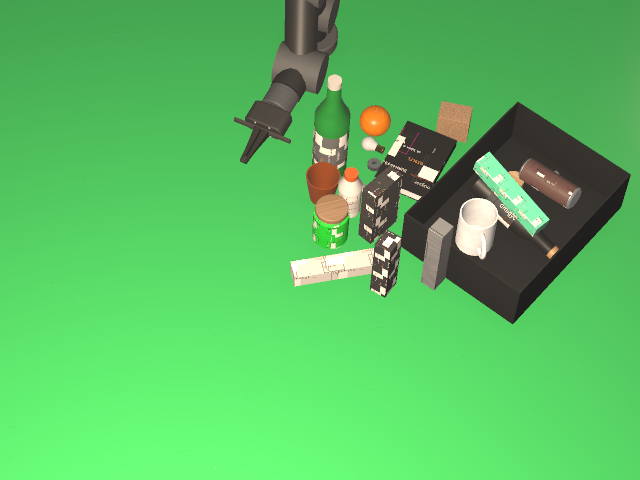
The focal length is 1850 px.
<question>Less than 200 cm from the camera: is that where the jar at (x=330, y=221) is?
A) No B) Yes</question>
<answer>A</answer>
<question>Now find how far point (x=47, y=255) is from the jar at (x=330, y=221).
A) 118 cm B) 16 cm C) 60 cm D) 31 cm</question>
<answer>C</answer>
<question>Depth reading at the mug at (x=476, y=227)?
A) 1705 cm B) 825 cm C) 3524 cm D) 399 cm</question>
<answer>D</answer>
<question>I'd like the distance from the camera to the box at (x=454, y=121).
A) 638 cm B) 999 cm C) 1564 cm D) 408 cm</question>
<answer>D</answer>
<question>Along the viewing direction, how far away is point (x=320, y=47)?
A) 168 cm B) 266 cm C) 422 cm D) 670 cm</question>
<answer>C</answer>
